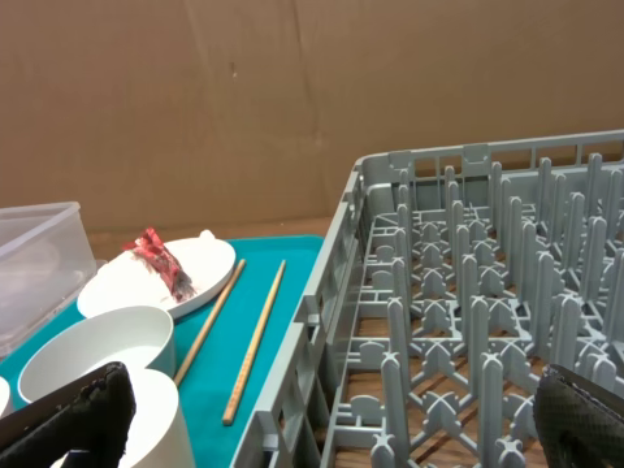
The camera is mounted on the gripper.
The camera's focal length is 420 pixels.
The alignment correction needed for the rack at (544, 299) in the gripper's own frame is 15.4 centimetres right and 10.2 centimetres down.
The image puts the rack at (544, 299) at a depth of 30.7 centimetres.
